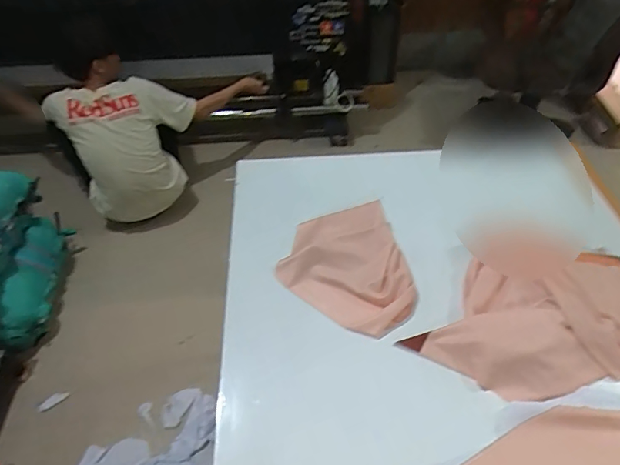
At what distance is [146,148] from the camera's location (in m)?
1.887

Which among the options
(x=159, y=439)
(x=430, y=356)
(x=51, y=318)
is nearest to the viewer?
(x=430, y=356)

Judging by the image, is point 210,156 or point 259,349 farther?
point 210,156

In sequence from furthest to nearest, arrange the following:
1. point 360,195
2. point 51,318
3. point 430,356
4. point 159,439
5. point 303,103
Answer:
point 303,103 > point 51,318 > point 159,439 > point 360,195 > point 430,356

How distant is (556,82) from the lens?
6.219ft

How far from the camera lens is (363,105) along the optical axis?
6.907 ft

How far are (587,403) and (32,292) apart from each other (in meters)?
1.762

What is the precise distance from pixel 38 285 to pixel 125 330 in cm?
36.6

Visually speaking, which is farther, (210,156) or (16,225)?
(210,156)

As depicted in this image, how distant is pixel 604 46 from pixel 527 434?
5.854 ft

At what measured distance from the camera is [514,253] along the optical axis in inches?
29.77

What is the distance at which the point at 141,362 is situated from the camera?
64.91 inches

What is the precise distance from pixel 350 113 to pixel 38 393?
66.60 inches

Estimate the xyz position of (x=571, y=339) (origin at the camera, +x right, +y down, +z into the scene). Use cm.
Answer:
(38.5, 15.8, 65.0)

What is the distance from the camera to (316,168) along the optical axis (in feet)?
3.428

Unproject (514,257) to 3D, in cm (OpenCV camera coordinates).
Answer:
(34.7, 4.2, 74.9)

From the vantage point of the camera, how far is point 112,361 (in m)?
1.647

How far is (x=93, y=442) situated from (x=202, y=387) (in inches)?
14.54

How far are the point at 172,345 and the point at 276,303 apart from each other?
1072 mm

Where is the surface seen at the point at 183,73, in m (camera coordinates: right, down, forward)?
(-0.609, -0.768, 2.137)

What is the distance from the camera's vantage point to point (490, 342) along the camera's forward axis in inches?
26.43

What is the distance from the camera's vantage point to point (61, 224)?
75.85 inches

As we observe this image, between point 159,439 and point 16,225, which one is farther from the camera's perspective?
point 16,225
